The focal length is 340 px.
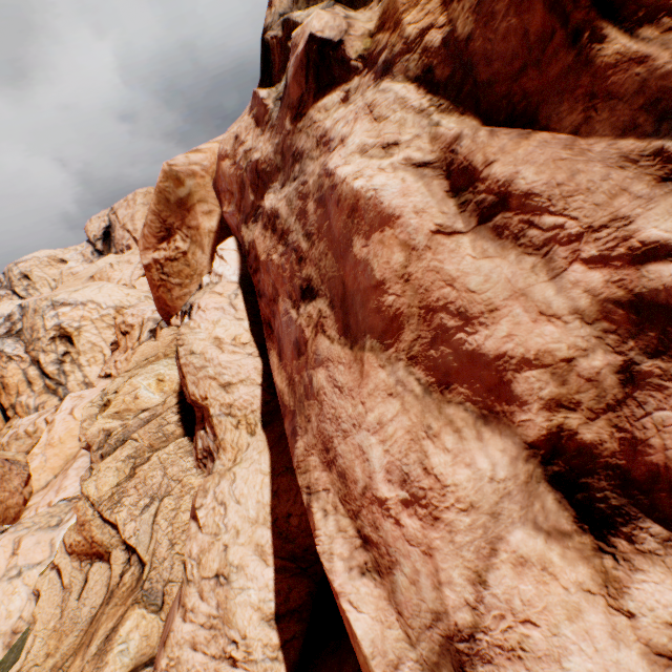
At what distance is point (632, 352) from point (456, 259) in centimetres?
79

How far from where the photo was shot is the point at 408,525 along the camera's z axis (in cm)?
164

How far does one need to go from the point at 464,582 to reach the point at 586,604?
425 mm

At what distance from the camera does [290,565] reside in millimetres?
3139

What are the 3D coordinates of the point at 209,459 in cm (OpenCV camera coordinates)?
(-156, 152, 415)

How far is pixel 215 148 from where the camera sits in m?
6.16

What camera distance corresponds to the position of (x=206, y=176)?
20.4 ft

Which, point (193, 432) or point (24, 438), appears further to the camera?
point (24, 438)

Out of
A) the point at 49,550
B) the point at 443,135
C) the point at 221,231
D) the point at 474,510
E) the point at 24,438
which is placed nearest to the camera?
the point at 474,510

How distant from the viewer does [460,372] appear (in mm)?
1649

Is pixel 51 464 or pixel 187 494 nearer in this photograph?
pixel 187 494

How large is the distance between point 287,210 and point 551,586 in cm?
310

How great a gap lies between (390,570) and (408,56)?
3107 mm

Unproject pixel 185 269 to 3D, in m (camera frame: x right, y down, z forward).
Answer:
(-3.03, -1.34, 6.77)

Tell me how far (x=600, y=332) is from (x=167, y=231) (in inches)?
289

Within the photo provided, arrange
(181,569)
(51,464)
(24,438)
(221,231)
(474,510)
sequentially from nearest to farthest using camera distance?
(474,510)
(181,569)
(221,231)
(51,464)
(24,438)

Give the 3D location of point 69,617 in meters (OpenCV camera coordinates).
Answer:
(-3.83, 4.05, 4.83)

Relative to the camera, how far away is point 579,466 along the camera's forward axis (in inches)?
53.8

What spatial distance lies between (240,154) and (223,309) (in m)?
2.17

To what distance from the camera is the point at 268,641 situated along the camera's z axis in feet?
9.70

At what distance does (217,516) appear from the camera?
3.35 meters

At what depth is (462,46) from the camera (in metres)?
1.92

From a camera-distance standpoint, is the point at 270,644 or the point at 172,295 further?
the point at 172,295
